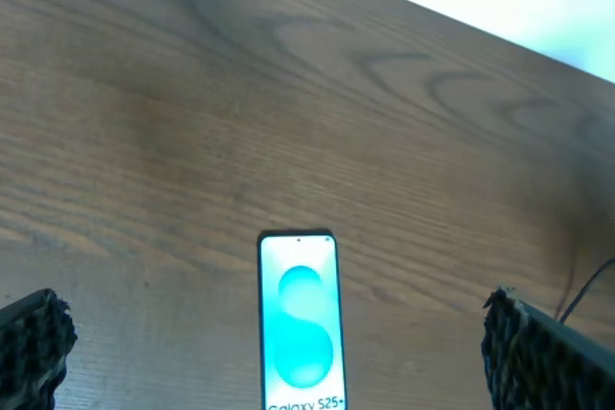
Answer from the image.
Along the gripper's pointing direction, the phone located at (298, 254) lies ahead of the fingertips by 25 centimetres.
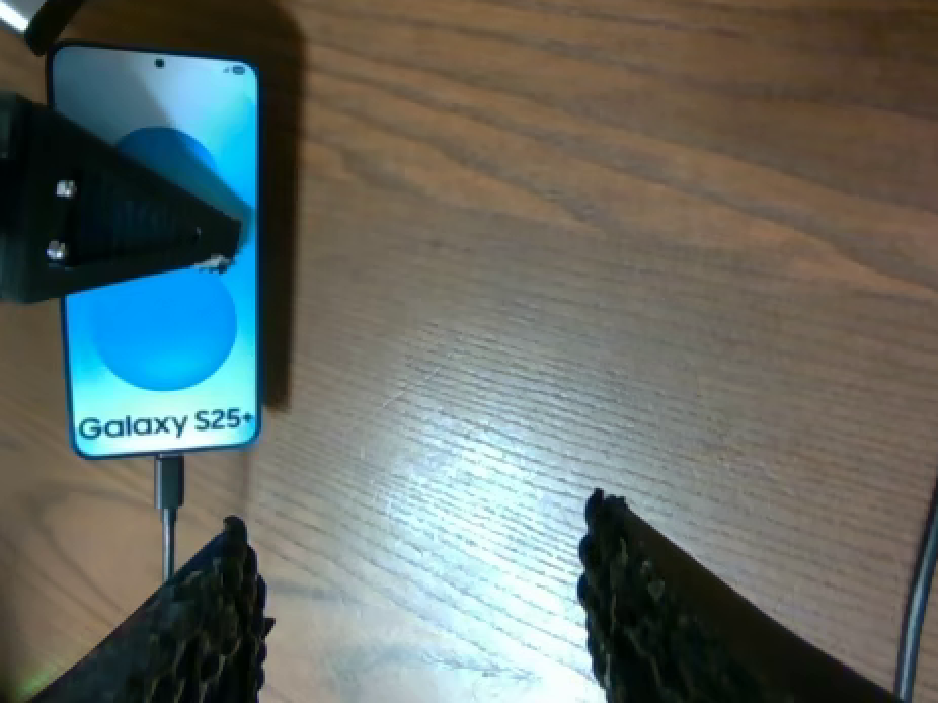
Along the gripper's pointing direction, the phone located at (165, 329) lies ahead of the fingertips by 16 centimetres.
